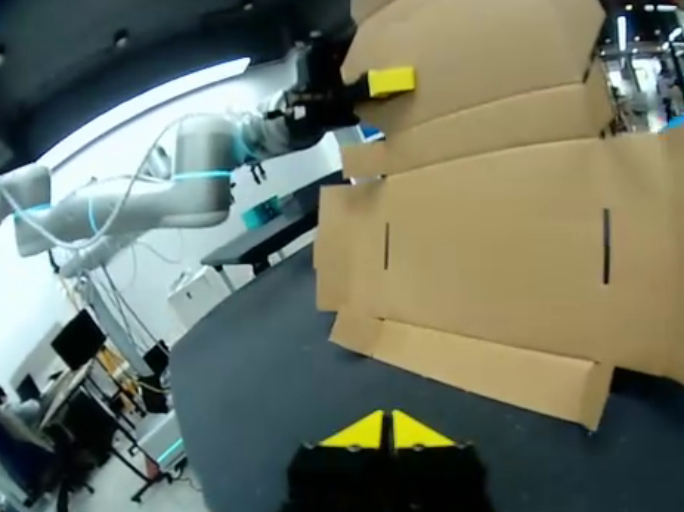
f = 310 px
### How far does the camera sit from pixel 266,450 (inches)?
Approximately 8.7 inches.

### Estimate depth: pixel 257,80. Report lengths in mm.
Approximately 3217 millimeters.

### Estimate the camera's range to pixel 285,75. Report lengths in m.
Approximately 3.387 meters.

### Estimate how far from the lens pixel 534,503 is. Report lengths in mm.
Approximately 95 millimeters.

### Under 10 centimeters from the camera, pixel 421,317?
No.

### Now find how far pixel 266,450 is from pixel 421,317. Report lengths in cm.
Approximately 17.8 centimeters.

